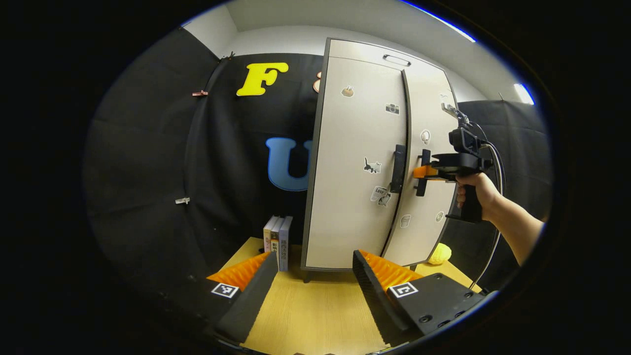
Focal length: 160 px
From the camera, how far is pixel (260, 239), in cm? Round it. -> approx. 84 cm
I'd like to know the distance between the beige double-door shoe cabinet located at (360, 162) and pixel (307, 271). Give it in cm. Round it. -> approx. 58 cm
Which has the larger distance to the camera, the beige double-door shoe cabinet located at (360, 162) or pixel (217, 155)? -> pixel (217, 155)
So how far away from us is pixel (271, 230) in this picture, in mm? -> approx. 547 mm
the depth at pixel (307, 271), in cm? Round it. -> approx. 60 cm
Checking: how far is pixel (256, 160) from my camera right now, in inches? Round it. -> approx. 31 in
